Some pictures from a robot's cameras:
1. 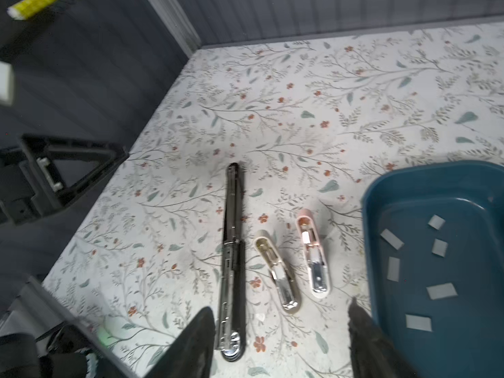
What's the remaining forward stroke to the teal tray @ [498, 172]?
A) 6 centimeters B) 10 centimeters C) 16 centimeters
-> C
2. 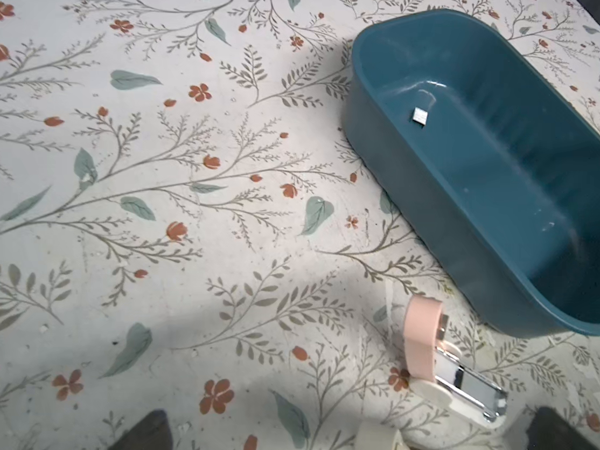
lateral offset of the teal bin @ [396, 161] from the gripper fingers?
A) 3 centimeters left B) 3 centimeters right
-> B
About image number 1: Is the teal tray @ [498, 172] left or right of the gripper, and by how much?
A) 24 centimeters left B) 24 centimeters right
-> B
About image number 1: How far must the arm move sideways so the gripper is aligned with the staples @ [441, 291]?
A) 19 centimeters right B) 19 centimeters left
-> A
